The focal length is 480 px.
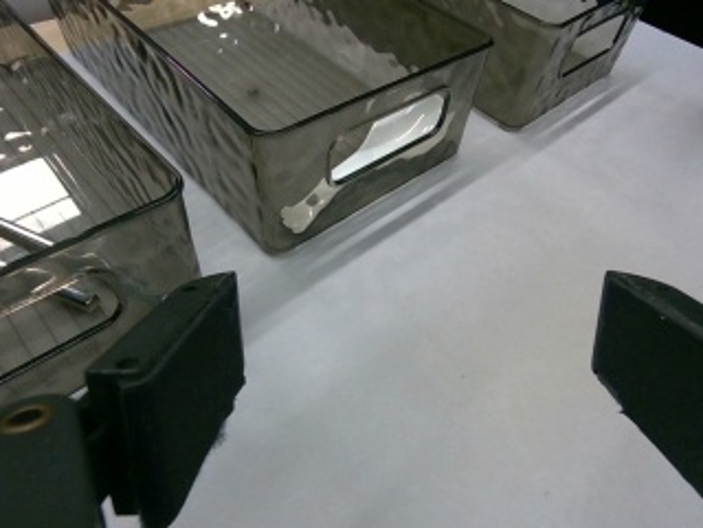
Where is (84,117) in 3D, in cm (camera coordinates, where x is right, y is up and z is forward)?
(-12.4, 6.8, 22.8)

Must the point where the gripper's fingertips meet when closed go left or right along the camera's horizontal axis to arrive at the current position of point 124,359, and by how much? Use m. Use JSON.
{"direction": "left", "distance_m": 0.048}

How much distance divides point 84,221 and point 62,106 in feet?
0.198

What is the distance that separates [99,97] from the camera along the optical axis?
198 millimetres

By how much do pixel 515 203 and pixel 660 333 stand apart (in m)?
0.222

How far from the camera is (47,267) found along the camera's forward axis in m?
0.149

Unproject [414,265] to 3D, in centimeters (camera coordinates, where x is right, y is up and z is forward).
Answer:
(3.3, -0.1, 25.0)

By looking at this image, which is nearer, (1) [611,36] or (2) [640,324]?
(2) [640,324]

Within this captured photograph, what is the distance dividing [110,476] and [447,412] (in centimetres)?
15.6

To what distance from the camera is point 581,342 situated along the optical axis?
225 millimetres

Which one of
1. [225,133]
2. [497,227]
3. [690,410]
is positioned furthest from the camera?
[497,227]

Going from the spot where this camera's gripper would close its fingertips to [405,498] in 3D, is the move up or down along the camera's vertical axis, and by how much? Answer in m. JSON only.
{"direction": "down", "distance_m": 0.081}

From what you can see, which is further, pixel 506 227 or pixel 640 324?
pixel 506 227

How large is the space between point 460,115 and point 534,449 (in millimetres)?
186

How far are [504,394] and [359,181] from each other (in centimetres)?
12.7

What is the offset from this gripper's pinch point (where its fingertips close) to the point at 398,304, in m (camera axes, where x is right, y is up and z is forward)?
(0.007, -0.012, 0.121)

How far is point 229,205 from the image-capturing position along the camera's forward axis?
0.255m

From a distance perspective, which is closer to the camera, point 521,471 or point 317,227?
point 521,471

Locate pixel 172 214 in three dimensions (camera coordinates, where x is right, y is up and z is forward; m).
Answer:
(-0.062, 0.017, 0.170)

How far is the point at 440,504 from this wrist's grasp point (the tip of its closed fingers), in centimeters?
10.7

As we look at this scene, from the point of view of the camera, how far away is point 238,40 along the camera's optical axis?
37.9 cm

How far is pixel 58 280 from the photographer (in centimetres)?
15.5

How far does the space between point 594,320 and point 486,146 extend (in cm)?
14.1

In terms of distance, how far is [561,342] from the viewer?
22.5 centimetres

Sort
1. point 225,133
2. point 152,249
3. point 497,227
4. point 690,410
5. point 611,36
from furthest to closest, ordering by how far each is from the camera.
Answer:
point 611,36, point 497,227, point 225,133, point 152,249, point 690,410

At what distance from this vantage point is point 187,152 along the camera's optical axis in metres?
0.265

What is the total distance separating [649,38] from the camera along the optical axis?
1.460 feet
